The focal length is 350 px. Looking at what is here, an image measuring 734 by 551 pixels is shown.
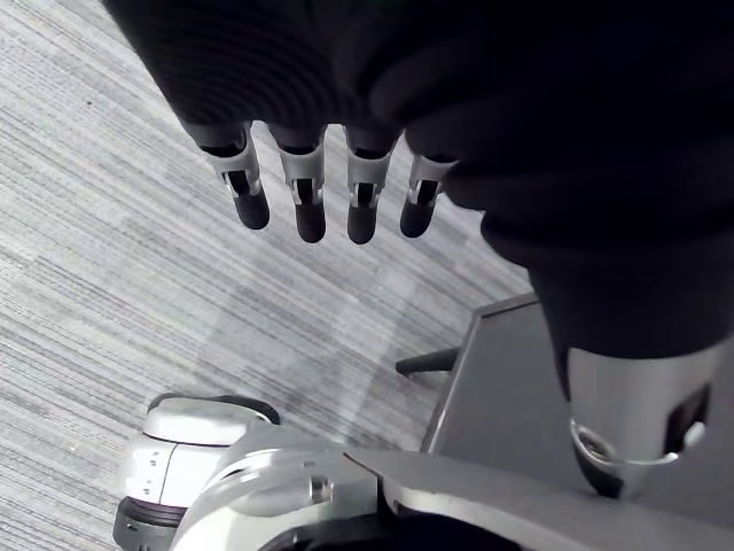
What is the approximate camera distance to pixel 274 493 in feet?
0.25

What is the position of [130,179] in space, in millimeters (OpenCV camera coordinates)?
(-400, -171, 563)

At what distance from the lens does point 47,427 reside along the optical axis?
0.48 m

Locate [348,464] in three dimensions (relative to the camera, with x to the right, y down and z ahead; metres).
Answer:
(-0.007, 0.047, 0.090)

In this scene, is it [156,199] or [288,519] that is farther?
[156,199]

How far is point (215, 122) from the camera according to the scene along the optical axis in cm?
8.3

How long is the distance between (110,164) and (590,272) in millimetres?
708

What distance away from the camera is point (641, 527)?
2.51 inches

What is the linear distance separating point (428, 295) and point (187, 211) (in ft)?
1.55

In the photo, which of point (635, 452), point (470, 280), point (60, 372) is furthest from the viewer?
point (470, 280)

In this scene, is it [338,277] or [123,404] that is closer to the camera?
[123,404]

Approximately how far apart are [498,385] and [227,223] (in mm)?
504

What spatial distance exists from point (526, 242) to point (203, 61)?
67 mm

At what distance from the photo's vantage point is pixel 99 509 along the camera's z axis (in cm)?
47.9

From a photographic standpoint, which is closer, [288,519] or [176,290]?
[288,519]

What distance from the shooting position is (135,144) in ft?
1.88

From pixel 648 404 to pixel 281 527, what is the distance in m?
0.08

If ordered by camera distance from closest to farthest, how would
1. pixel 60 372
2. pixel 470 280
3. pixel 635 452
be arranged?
pixel 635 452 < pixel 60 372 < pixel 470 280

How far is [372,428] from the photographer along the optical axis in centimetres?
63.5

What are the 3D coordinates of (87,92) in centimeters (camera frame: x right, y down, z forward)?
(-47.2, -31.5, 56.1)

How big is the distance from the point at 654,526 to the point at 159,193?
0.69 m

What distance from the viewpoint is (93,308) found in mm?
519

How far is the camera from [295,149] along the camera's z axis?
0.409 feet
